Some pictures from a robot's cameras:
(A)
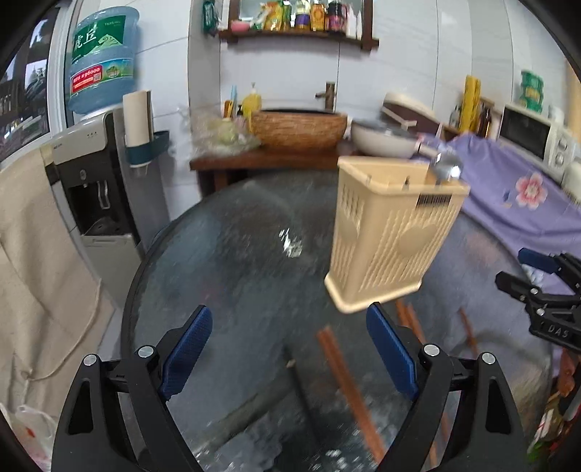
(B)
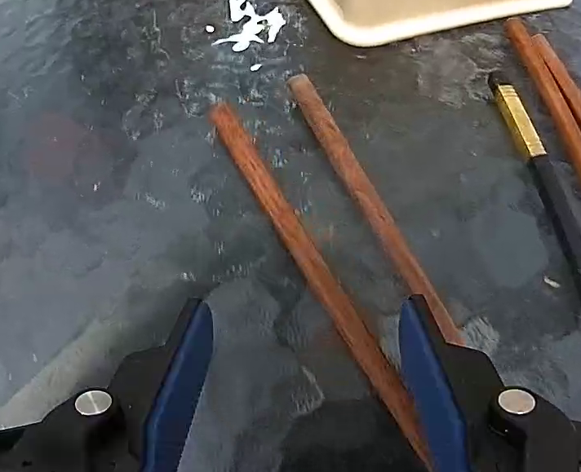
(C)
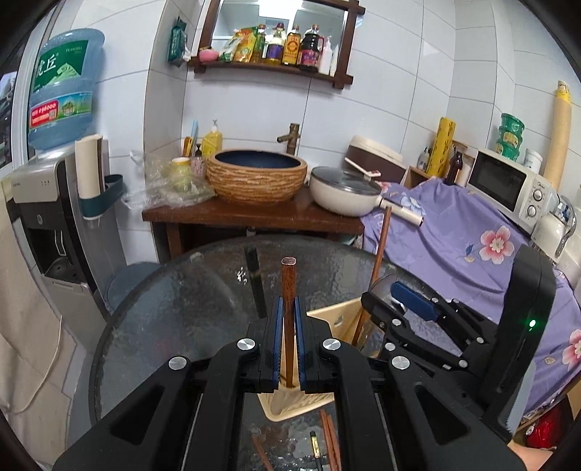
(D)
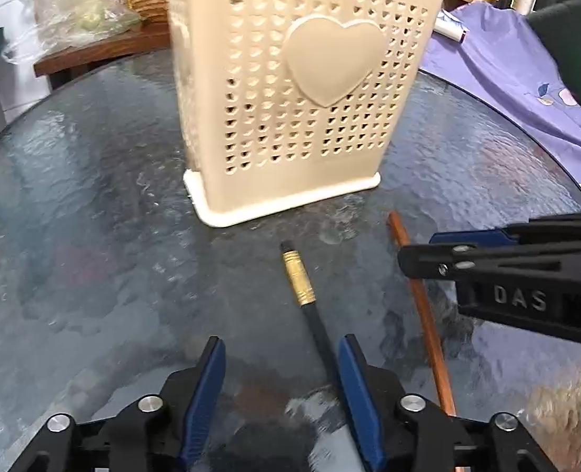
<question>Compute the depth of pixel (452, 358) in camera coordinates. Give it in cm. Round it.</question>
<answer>approx. 15 centimeters</answer>
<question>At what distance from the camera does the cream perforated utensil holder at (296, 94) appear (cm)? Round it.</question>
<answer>approx. 14 centimeters</answer>
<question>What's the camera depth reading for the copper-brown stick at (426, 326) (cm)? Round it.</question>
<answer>approx. 16 centimeters</answer>
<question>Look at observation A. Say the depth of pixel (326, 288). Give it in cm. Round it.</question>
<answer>approx. 28 centimeters</answer>
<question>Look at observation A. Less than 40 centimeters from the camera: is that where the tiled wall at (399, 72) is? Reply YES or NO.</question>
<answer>NO</answer>
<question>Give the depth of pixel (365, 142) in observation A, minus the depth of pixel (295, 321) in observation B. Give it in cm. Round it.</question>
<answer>59 centimeters</answer>
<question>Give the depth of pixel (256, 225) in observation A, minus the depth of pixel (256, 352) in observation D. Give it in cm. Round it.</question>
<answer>24 centimeters</answer>
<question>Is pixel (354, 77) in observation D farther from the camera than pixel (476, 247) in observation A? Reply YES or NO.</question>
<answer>NO</answer>
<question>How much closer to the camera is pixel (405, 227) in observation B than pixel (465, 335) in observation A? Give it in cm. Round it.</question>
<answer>6 centimeters</answer>
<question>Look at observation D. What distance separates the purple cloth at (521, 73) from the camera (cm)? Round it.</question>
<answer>approx. 62 centimeters</answer>
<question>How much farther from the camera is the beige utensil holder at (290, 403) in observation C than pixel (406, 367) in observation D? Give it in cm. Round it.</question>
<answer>3 centimeters</answer>
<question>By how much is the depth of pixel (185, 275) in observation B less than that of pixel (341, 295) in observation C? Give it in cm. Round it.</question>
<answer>32 centimeters</answer>
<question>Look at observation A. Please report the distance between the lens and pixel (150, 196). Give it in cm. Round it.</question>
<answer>approx. 72 centimeters</answer>
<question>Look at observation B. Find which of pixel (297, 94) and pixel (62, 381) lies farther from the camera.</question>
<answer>pixel (297, 94)</answer>
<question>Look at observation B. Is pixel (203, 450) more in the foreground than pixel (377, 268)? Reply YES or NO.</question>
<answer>YES</answer>
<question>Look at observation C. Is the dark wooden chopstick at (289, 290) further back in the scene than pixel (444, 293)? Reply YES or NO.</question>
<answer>NO</answer>
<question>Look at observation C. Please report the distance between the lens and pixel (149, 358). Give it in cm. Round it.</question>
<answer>approx. 26 centimeters</answer>
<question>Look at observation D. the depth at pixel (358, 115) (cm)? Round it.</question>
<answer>approx. 18 centimeters</answer>
